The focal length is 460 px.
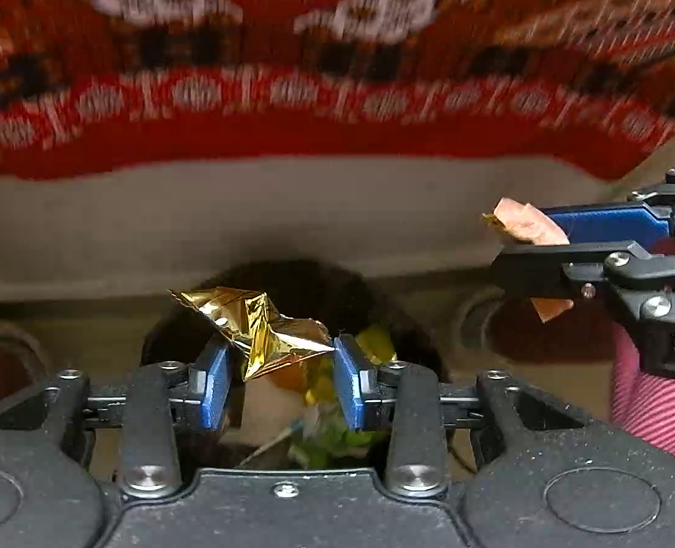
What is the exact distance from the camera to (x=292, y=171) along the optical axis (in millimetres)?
388

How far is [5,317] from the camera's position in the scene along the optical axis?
0.503 meters

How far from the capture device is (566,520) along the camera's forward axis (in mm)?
50

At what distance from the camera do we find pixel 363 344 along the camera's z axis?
1.555ft

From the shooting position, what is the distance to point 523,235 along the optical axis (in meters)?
0.156

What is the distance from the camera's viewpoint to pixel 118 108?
213 millimetres

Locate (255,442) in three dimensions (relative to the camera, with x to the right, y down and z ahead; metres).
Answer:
(-0.086, 0.185, 0.474)

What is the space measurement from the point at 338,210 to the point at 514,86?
0.243 meters

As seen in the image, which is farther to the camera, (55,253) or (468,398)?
(55,253)

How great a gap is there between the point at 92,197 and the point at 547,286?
0.364 metres

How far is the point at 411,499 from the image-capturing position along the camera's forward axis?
0.195 ft

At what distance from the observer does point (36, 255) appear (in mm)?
427

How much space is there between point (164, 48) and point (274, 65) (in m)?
0.058

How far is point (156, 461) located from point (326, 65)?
8.12 inches

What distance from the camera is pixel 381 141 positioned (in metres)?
0.284

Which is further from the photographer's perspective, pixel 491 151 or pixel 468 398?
pixel 491 151

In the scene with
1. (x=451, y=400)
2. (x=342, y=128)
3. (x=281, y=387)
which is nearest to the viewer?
(x=451, y=400)

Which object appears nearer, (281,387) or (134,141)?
(134,141)

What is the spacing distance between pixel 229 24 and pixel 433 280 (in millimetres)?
550

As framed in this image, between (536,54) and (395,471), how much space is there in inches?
9.93

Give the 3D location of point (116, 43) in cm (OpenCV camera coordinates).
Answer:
(-10.1, -10.7, 17.6)

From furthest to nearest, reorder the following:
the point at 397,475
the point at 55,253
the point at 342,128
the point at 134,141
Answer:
the point at 55,253 > the point at 342,128 > the point at 134,141 > the point at 397,475

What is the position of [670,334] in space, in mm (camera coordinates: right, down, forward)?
(89, 18, 98)
